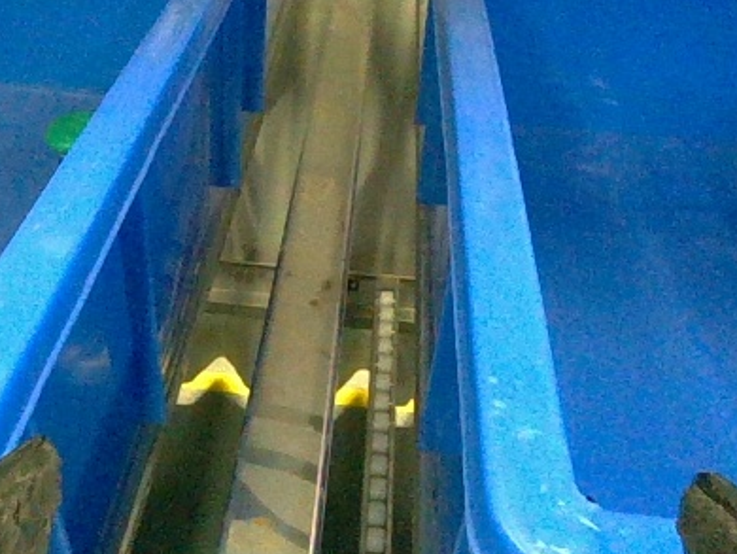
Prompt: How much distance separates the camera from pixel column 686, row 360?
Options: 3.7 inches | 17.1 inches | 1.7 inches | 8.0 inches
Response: 17.1 inches

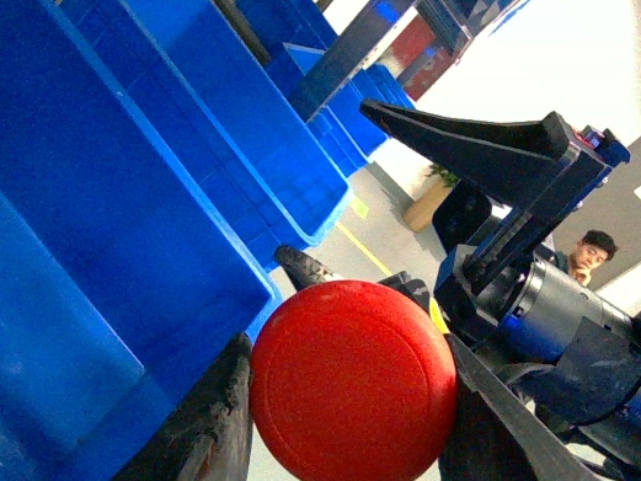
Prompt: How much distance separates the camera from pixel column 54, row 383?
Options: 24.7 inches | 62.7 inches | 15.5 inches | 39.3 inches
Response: 15.5 inches

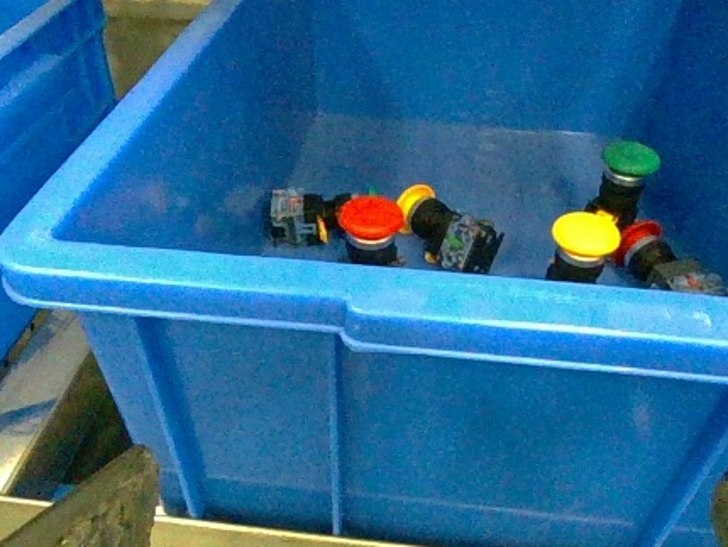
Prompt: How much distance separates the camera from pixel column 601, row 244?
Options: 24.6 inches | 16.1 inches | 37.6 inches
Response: 16.1 inches

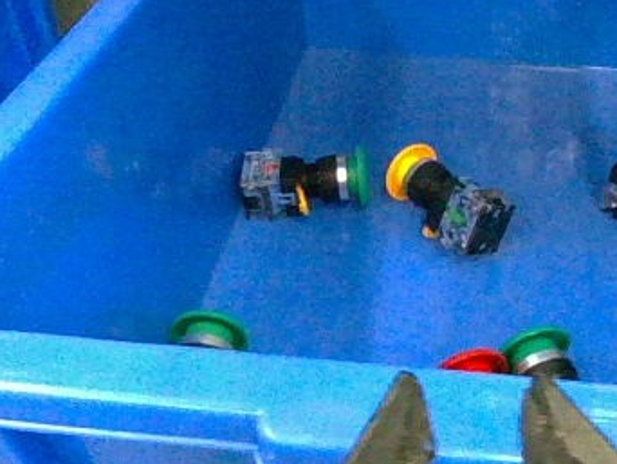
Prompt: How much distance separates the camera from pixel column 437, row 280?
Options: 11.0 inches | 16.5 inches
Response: 16.5 inches

